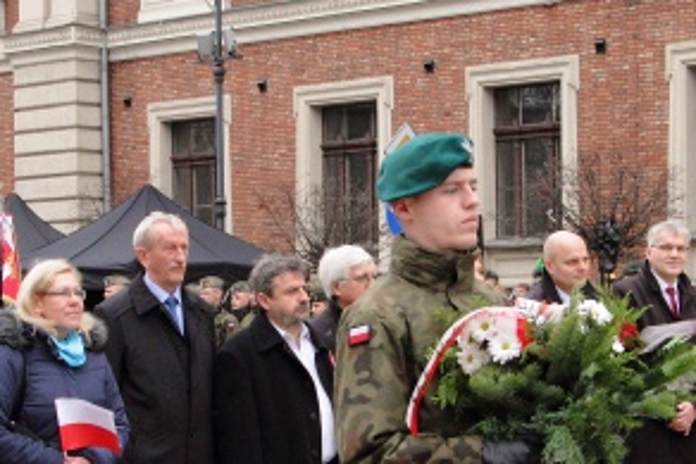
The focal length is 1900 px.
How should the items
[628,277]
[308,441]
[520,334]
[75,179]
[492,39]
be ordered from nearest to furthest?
[520,334] → [308,441] → [628,277] → [492,39] → [75,179]

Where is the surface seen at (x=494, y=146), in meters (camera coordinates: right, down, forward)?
(2.25, -1.32, 29.28)

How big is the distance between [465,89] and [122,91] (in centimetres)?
821

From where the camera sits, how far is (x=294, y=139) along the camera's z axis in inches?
1261

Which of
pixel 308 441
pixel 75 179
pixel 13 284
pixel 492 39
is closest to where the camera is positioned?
pixel 308 441

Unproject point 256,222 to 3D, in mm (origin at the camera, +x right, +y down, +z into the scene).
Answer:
(-1570, -160, 32633)

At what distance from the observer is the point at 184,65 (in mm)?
33918

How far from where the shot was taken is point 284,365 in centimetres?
847

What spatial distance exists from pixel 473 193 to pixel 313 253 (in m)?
23.8

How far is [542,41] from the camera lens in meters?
28.2

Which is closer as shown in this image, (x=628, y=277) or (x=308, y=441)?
(x=308, y=441)

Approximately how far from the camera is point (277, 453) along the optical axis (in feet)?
27.5

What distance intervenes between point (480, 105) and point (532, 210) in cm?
183

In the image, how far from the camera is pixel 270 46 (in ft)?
106

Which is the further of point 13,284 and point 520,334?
point 13,284

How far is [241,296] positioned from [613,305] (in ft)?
43.8

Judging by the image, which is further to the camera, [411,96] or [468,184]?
[411,96]

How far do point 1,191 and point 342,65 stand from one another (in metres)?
8.55

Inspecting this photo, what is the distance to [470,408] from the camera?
4.82 meters

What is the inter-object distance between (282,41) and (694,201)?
8629 millimetres

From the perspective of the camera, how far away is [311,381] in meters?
8.54

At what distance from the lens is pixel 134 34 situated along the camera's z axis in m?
34.5

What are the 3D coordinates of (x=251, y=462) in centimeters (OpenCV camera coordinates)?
(-42, 100, 818)
